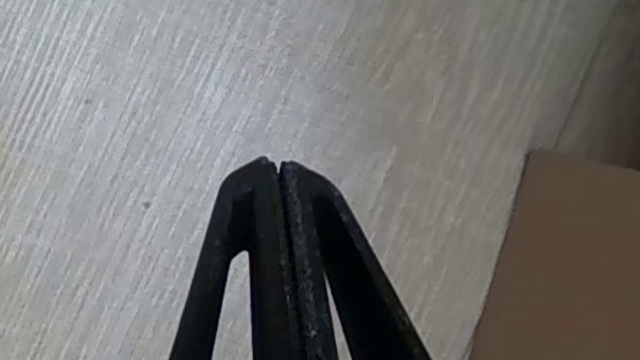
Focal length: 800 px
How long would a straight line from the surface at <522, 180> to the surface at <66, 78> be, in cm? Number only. 14.6
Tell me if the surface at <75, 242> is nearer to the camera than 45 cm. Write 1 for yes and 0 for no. 1
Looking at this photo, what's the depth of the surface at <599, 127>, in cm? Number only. 27.3
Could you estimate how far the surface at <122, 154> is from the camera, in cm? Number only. 22.0
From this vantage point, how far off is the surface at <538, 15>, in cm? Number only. 25.9
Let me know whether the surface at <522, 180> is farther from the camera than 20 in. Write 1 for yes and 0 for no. 0
